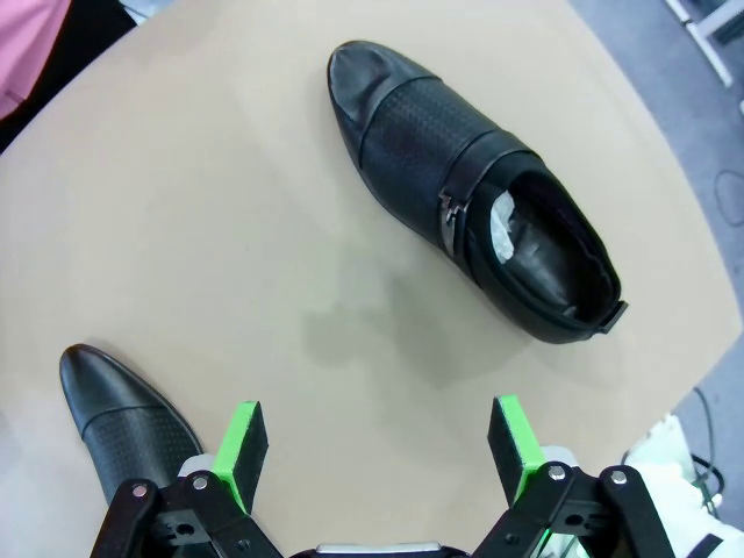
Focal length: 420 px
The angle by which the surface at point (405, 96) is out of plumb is 66 degrees.
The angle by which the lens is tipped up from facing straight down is 1 degree.
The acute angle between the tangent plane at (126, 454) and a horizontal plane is 15 degrees.
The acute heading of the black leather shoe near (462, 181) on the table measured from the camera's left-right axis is 50 degrees.
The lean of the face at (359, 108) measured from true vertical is 60 degrees.
